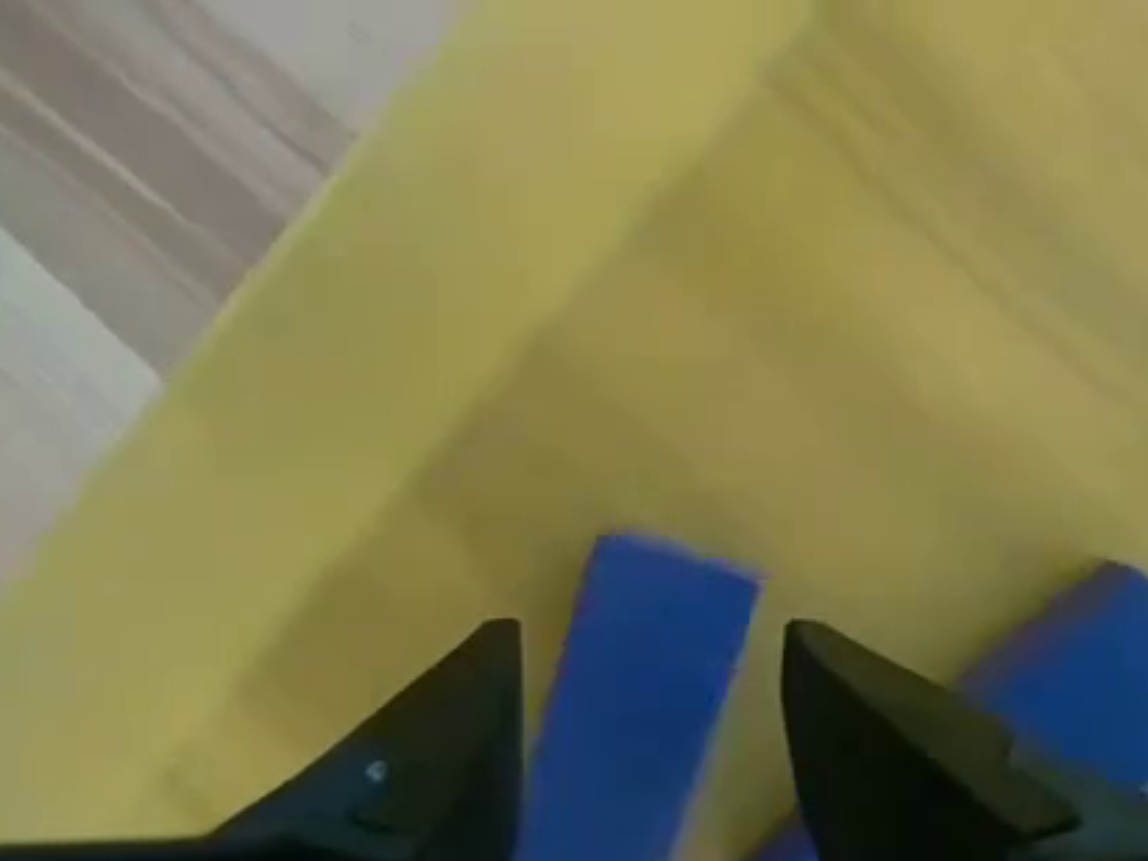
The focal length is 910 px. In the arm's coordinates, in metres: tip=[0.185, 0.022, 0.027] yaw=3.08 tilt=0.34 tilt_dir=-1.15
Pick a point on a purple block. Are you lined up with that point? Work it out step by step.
Purple block: pixel (628, 753)
Going straight down, the gripper lands at: (680, 649)
Offset right in the picture: about -0.006 m
Offset up in the picture: about -0.013 m
Picture right, in the arm's axes = (cos(yaw), sin(yaw)) = (cos(3.08), sin(3.08)) = (-0.998, 0.062)
Picture up, in the arm's axes = (-sin(yaw), cos(yaw)) = (-0.062, -0.998)
Move = offset right * picture right + offset up * picture up = -0.006 * (-0.998, 0.062) + (-0.013) * (-0.062, -0.998) = (0.007, 0.013) m
New position = tip + move = (0.185, 0.022) + (0.007, 0.013) = (0.192, 0.035) m
Distance to move = sqrt(0.007^2 + 0.013^2) = 0.015 m
Lined up (within 0.02 m)? 0.015 < 0.02, so yes
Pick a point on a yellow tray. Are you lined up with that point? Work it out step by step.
Yellow tray: pixel (352, 366)
Going straight down, the gripper lands at: (680, 649)
Offset right in the picture: about -0.060 m
Offset up in the picture: about 0.039 m
Picture right, in the arm's axes = (cos(yaw), sin(yaw)) = (cos(3.08), sin(3.08)) = (-0.998, 0.062)
Picture up, in the arm's axes = (-sin(yaw), cos(yaw)) = (-0.062, -0.998)
Move = offset right * picture right + offset up * picture up = -0.060 * (-0.998, 0.062) + 0.039 * (-0.062, -0.998) = (0.057, -0.043) m
New position = tip + move = (0.185, 0.022) + (0.057, -0.043) = (0.242, -0.021) m
Distance to move = sqrt(0.057^2 + (-0.043)^2) = 0.071 m
Lined up (within 0.02 m)? 0.071 >= 0.02, so no
